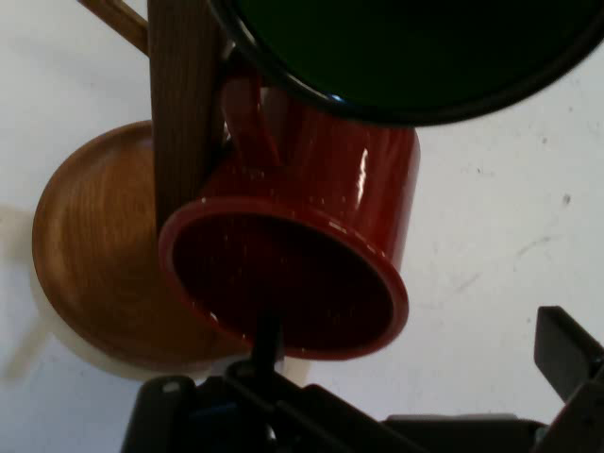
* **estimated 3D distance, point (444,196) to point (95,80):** 0.234 metres
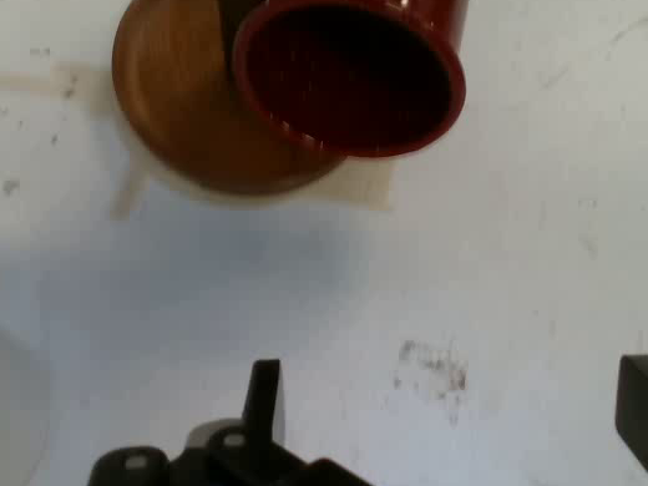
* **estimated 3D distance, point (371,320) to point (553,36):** 0.200 metres
